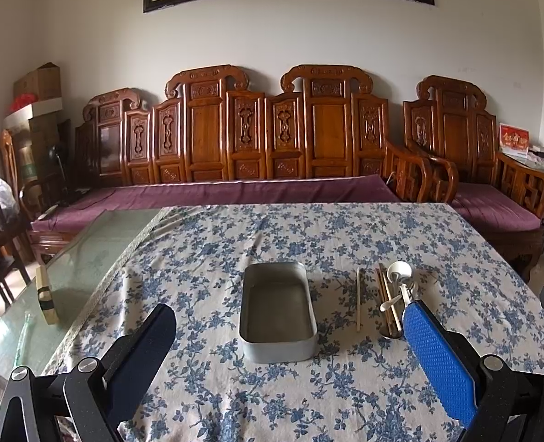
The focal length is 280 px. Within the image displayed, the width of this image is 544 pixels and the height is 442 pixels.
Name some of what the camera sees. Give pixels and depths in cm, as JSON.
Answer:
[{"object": "white spoons", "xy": [400, 275], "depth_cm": 57.8}]

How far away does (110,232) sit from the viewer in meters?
0.846

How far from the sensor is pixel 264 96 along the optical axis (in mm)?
1474

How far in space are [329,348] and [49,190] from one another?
1.836 m

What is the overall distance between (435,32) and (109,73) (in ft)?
6.910

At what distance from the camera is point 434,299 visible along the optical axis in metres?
0.499

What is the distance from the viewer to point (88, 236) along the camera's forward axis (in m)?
0.825

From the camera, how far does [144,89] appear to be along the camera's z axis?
5.035 ft

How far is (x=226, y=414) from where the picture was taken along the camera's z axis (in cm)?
32.7

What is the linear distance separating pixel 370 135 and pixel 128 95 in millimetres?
1515

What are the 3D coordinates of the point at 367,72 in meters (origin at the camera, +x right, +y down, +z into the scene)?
(0.538, -0.861, 1.395)

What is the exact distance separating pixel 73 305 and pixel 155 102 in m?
1.435

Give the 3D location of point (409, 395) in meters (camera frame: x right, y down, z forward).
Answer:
(0.199, 0.259, 0.323)

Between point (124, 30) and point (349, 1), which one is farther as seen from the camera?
point (124, 30)

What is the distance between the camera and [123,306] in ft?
1.686

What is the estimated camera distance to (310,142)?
150.6cm

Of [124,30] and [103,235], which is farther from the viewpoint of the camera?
[124,30]

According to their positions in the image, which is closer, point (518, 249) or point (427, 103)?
point (518, 249)
